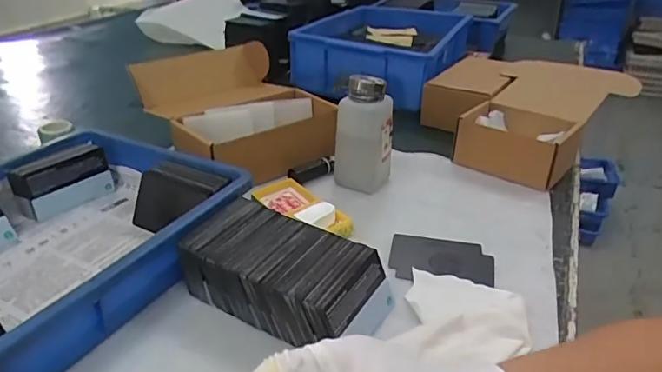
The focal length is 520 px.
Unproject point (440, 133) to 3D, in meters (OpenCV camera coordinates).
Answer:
(0.157, -0.075, 0.735)

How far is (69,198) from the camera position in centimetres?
54.8

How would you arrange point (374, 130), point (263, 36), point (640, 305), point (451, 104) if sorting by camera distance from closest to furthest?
point (374, 130)
point (451, 104)
point (263, 36)
point (640, 305)

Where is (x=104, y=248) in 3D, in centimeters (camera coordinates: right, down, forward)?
(-20.9, 5.7, 47.7)

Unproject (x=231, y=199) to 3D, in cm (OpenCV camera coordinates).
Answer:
(-8.9, 1.2, 46.0)

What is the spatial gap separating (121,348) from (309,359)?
0.21m

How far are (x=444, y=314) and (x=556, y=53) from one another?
3.614 ft

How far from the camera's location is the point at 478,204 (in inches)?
21.50

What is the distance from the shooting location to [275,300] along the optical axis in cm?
37.3

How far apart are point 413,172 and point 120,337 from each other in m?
0.36

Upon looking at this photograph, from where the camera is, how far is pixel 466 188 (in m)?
0.58

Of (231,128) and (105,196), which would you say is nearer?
(105,196)

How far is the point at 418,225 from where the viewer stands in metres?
0.52

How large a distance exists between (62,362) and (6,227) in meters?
0.19

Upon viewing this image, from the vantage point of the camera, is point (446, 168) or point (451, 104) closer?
point (446, 168)

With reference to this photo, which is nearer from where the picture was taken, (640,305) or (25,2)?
(640,305)

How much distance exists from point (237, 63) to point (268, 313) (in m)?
0.43

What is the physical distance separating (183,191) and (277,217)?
0.10 meters

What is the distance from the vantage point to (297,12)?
0.96 metres

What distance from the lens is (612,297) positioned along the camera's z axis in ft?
4.87

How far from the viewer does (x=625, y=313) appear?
1.48 metres

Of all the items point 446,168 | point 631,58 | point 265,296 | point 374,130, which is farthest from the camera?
point 631,58

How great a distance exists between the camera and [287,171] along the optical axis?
23.81 inches
